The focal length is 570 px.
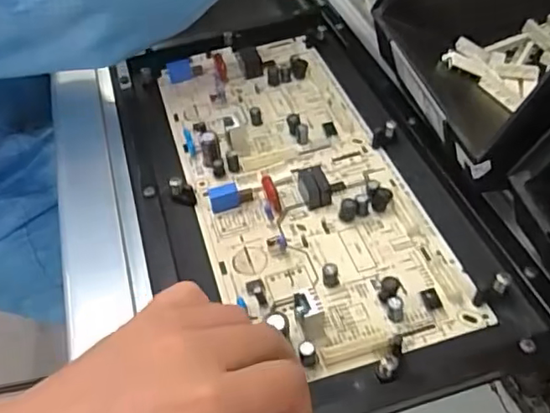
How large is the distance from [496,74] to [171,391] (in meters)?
0.31

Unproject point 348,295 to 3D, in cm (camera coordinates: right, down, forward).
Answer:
(3.9, 4.8, 30.8)

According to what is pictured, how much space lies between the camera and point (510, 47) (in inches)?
16.63

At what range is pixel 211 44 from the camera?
18.38 inches

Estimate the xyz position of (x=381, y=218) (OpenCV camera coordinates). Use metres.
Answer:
(0.063, 0.007, 0.341)

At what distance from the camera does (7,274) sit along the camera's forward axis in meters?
0.63

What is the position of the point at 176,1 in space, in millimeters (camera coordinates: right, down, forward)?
(-67, -140, 385)

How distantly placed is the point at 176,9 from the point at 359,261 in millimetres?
216

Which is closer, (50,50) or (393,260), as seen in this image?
(393,260)

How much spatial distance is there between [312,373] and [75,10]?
0.873 ft

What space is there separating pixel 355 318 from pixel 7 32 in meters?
0.28

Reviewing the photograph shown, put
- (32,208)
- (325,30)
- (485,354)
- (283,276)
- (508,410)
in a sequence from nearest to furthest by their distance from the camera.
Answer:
(485,354), (283,276), (508,410), (325,30), (32,208)

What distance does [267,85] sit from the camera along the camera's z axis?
439 mm

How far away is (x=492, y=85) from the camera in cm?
37.5

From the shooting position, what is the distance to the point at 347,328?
0.29 meters

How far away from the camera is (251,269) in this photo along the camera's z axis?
0.32 m

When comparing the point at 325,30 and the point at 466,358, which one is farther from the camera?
the point at 325,30

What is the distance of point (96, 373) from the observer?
0.20 metres

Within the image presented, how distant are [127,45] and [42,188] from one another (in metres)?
0.29

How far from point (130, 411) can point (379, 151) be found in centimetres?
25.0

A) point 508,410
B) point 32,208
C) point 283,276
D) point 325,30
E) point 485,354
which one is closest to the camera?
point 485,354

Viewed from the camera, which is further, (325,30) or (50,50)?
(325,30)

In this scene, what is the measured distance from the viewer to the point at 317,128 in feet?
1.31
